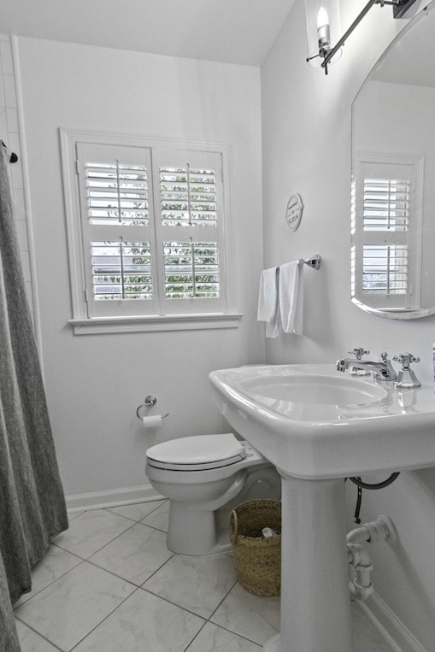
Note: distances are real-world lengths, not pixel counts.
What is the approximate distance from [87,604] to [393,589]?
104cm

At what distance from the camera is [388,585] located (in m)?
1.19

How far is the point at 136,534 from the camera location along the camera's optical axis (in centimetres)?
180

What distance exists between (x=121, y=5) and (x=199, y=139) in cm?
63

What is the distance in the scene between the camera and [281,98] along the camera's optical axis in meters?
1.94

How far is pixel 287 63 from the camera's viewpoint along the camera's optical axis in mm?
1870

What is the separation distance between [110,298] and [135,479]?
0.99 metres

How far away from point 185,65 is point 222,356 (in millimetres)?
1545

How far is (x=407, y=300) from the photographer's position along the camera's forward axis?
1.09 m

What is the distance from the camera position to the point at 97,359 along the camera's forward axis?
2047mm

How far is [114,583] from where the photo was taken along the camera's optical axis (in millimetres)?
1473

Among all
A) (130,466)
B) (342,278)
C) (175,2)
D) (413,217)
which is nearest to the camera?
(413,217)

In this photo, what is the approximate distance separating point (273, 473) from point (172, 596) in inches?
25.0

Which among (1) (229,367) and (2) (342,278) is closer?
(2) (342,278)

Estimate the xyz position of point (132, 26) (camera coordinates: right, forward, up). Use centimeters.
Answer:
(-40, 190, 139)

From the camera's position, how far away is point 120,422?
6.82 feet

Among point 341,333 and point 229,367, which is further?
point 229,367

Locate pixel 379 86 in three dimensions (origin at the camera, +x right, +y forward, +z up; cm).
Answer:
(48, 119, 71)

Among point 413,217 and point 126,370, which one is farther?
point 126,370

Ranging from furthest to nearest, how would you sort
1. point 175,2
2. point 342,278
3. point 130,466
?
point 130,466
point 175,2
point 342,278

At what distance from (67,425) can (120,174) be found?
132cm

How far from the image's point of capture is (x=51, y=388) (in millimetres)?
2000

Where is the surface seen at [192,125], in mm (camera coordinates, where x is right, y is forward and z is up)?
(-130, 2134, 1060)
